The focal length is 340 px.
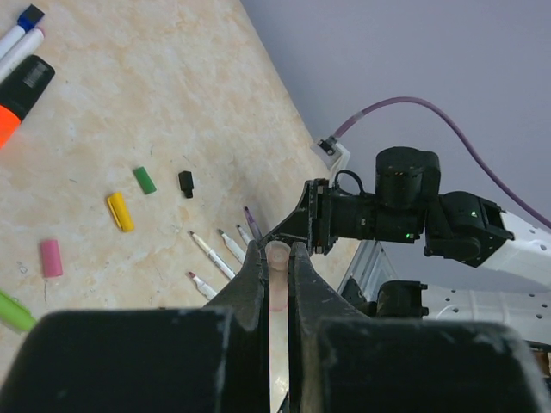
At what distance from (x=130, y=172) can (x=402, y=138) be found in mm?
572

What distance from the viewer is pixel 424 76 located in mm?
664

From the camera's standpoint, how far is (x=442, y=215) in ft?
1.22

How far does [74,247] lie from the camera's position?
0.994 ft

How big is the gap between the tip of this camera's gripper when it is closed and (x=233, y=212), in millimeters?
341

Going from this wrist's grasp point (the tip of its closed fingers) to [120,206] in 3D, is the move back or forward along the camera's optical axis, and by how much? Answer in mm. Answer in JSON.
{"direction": "forward", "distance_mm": 191}

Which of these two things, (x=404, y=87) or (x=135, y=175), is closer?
(x=135, y=175)

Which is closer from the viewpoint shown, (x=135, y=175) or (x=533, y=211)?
(x=135, y=175)

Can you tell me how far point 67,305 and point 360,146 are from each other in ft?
2.14

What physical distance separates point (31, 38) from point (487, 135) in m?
0.73

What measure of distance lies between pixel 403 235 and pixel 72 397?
41.7 centimetres

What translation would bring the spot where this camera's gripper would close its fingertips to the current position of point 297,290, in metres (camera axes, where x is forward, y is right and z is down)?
(-0.059, 0.004, 0.003)

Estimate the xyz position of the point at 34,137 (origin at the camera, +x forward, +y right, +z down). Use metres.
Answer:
(0.305, -0.226, -0.064)

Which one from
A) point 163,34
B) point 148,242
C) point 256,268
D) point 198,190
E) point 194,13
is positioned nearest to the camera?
point 256,268

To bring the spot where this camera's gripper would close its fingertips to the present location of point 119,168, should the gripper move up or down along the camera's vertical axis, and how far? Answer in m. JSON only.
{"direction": "up", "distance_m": 0.061}

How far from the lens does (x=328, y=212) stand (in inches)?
16.75

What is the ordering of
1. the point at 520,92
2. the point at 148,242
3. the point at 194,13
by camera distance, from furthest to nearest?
the point at 520,92 > the point at 194,13 > the point at 148,242

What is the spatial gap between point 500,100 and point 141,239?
0.67m

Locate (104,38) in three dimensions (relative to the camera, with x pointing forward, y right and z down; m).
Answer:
(0.401, -0.212, -0.204)

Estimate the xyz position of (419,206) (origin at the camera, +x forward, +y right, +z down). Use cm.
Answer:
(38.5, 16.0, -0.1)

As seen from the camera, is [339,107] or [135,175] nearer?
[135,175]

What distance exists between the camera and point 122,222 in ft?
1.11

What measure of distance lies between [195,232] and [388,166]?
24.2 centimetres

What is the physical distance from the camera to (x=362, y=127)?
0.76 meters

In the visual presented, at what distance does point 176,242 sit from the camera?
0.39 m

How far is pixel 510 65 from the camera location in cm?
60.0

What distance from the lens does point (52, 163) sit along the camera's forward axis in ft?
1.02
